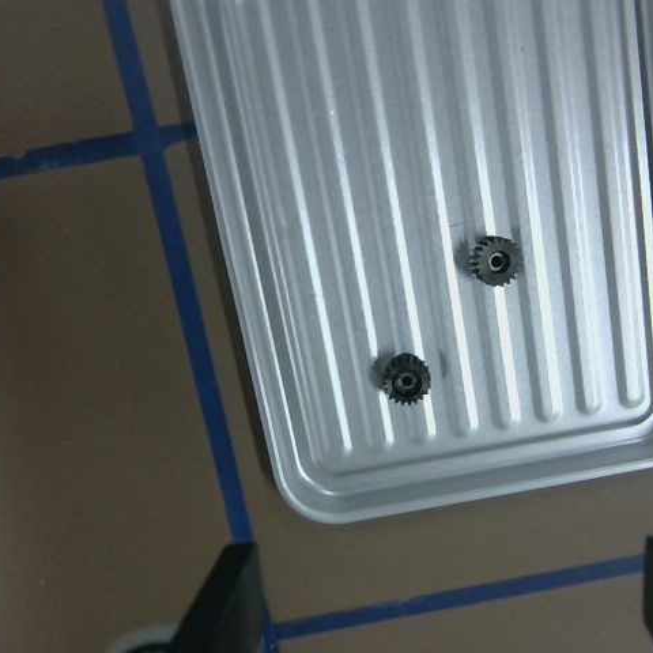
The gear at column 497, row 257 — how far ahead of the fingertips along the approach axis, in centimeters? approx. 12.9cm
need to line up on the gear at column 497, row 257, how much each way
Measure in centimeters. right 3.0cm, up 7.4cm
